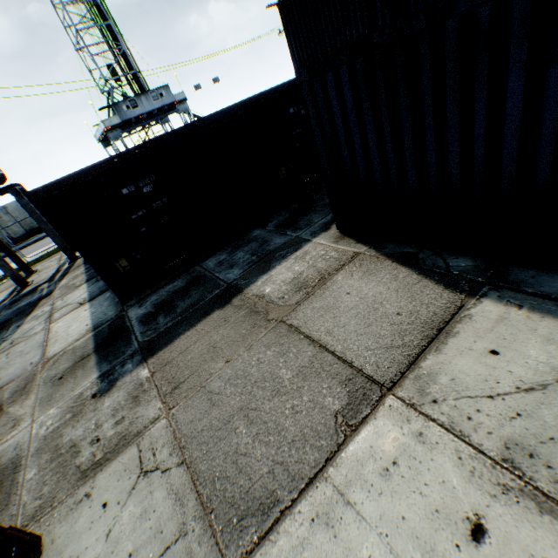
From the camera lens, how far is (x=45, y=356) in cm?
630

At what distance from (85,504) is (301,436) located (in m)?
2.56

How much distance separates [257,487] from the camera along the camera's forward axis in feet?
8.63

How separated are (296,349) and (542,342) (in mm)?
2626

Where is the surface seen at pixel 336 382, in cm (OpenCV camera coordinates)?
(67, 119, 322)

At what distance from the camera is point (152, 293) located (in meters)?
7.00

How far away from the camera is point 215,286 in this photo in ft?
20.0

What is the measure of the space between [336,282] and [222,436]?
2831mm

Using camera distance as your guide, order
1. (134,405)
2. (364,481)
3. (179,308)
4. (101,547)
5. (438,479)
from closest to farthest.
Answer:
(438,479)
(364,481)
(101,547)
(134,405)
(179,308)

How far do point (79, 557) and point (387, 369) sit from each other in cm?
358

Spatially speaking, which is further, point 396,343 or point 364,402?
point 396,343

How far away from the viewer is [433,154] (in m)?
3.76

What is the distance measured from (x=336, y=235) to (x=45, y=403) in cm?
627

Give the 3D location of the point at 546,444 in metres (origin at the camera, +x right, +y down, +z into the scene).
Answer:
(2.07, 1.28, 2.16)

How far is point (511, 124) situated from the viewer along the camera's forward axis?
2975 mm

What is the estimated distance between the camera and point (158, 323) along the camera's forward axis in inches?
225

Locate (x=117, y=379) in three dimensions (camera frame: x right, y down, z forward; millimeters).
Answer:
(-2724, 1696, 4699)

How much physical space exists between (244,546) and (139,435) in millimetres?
2008

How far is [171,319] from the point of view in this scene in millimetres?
5652

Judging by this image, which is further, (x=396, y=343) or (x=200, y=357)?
(x=200, y=357)

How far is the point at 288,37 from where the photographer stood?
13.4 metres

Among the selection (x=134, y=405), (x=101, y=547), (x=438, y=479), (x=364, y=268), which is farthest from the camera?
(x=364, y=268)

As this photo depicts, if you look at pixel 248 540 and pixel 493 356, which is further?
pixel 493 356
